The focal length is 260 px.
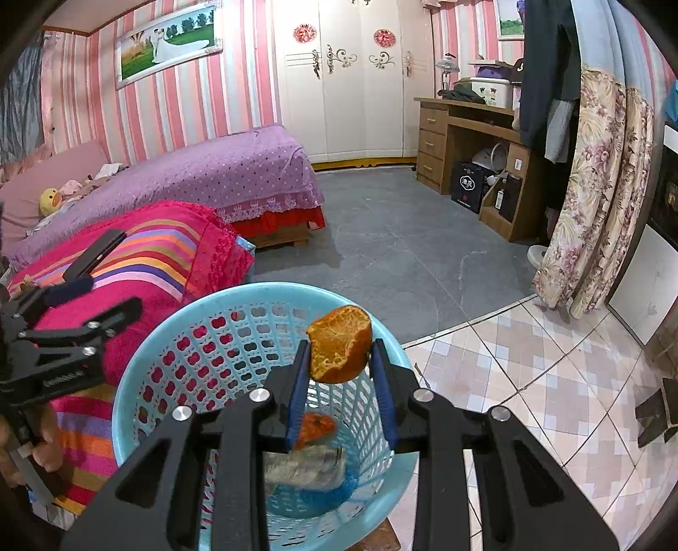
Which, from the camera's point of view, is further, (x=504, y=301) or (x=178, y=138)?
(x=178, y=138)

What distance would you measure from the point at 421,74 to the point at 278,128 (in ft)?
5.226

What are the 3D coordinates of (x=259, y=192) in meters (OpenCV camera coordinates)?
(-0.330, -0.352, 0.992)

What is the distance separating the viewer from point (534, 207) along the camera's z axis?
1.132 m

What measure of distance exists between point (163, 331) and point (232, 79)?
2.980m

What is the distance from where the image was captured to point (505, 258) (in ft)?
3.730

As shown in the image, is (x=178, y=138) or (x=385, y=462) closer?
(x=385, y=462)

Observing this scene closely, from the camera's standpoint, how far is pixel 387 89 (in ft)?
6.535

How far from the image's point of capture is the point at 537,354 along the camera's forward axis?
0.690m

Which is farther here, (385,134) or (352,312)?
(385,134)

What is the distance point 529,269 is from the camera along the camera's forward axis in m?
1.056

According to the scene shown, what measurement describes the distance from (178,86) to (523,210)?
10.853 ft

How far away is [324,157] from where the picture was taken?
2.280 meters

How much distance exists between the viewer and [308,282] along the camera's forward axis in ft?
3.454

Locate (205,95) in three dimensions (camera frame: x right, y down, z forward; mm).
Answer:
(-1444, -1972, 2019)

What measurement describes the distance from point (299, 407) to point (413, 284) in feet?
3.238

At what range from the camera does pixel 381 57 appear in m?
1.778

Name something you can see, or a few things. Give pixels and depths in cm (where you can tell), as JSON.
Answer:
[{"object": "wooden desk", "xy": [462, 135], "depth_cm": 150.9}, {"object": "purple bed", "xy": [220, 169], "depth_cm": 90.6}, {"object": "wrapper", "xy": [304, 466]}, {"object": "basket", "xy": [140, 381], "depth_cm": 17.2}]
